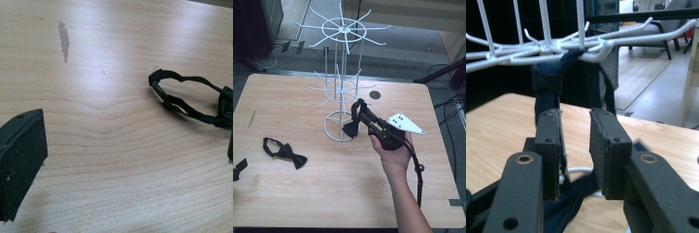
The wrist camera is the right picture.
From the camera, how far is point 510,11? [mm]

1293 millimetres

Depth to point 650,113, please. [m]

1.766 metres

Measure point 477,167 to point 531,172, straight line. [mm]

337 millimetres

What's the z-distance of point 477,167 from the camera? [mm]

347 millimetres

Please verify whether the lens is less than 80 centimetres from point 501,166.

yep

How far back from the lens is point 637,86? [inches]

88.8 inches

